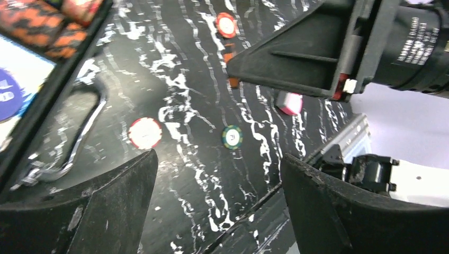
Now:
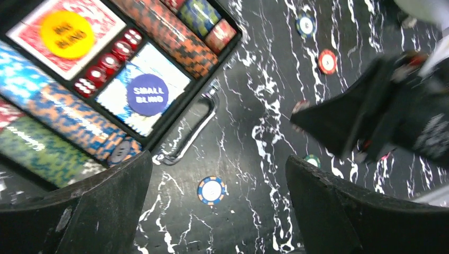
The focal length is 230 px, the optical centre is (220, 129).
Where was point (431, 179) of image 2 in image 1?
[337, 122]
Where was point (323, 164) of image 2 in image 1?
[244, 132]
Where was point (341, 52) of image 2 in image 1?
[238, 13]
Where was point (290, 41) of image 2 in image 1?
[181, 6]
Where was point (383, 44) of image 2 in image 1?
[276, 3]
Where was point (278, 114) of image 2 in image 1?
[185, 89]
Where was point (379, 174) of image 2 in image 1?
[297, 128]
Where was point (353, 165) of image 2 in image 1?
[272, 126]
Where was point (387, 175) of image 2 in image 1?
[303, 127]
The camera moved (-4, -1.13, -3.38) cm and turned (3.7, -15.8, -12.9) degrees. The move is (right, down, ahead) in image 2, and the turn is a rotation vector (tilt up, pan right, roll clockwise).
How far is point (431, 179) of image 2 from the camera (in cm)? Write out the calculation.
Match in image 1: (337, 122)
Lens distortion: small
With the camera's turn undone = (337, 122) rotated by (-3.7, 15.8, 12.9) degrees = (429, 177)
Disparity in x = 429 − 431 = -2 px, too small to triangulate
Depth by eye ≈ 51.6 cm
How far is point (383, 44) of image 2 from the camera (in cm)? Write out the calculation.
Match in image 1: (276, 3)
Lens distortion: small
With the camera's turn undone = (276, 3) rotated by (-3.7, 15.8, 12.9) degrees = (376, 31)
Disparity in y = 31 − 44 = -13 px
Pixels from centre = 31 − 129 = -98 px
Depth = (focal length × move down − pixels from centre × move ahead) / disparity = (230 × (-1.13) − (-98) × (-3.38)) / (-13) = (-259.9 − 331.24) / (-13) = -591.14 / (-13) = 45.5 cm
